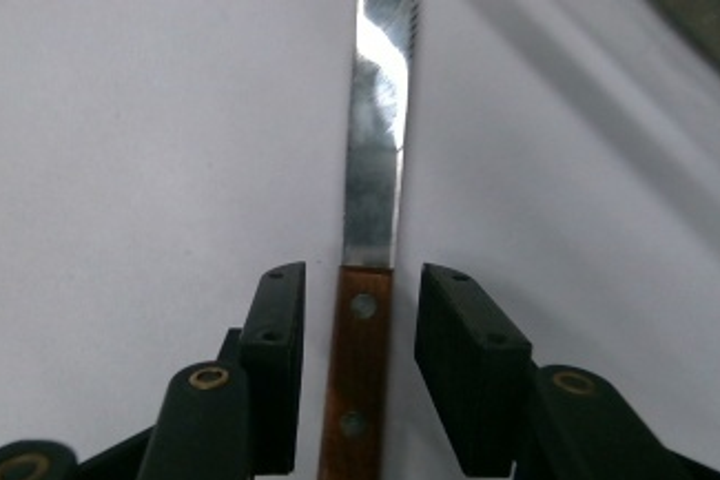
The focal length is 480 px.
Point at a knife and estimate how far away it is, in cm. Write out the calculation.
Location: (355, 397)
Edge pixels: (342, 263), (390, 267)
Span in the image = sqrt((390 - 342)**2 + (267 - 263)**2) = 48 px
Actual span ~ 1.2 cm
Depth = focal length * actual span / span in the image = 480 * 1.2 / 48 = 12.0 cm
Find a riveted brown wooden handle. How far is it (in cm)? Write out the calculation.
Location: (351, 432)
Edge pixels: (326, 397), (381, 402)
Span in the image = sqrt((381 - 326)**2 + (402 - 397)**2) = 55 px
Actual span ~ 1.4 cm
Depth = focal length * actual span / span in the image = 480 * 1.4 / 55 = 12.2 cm
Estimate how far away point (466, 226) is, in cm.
12.3
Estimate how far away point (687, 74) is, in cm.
11.9
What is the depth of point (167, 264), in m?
0.127
